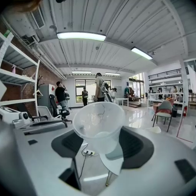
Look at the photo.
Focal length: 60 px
Depth reading at point (71, 90) (feet)? Format: JSON -> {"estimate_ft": 15.5}
Depth reading at point (66, 55) (feet)? Format: JSON -> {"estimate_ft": 6.9}
Depth reading at point (77, 56) (feet)? Format: JSON -> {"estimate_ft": 7.4}
Depth reading at point (58, 56) (feet)? Format: JSON -> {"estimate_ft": 6.7}
